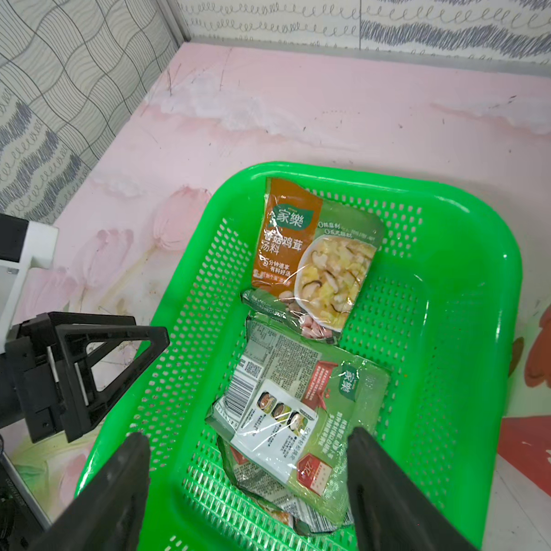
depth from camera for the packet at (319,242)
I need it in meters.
0.334 m
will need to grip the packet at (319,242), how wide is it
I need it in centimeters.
11.8 cm
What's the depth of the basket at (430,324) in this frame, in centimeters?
29.9 cm
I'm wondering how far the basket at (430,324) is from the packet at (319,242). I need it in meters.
0.130 m
